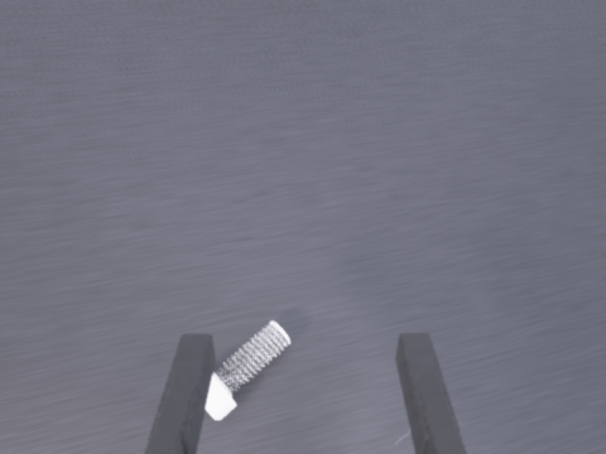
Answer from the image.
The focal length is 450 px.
Please identify which of the bolt at (244, 367) and the surface at (256, 98) is nearest the camera. the bolt at (244, 367)
Tell me how far into the scene the surface at (548, 29) sits, measured from the camera. 37.9 cm
Let me know the depth of the surface at (588, 11). 39.5 cm
Depth estimate for the surface at (100, 80), please. 31.2 cm
